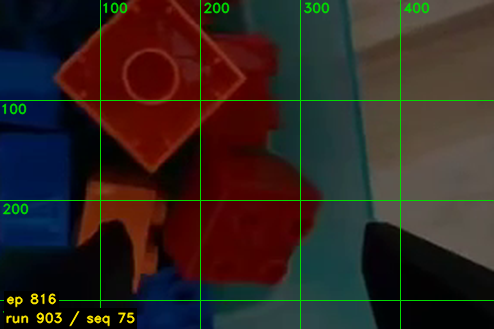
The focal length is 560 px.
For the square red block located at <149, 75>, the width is 3cm.
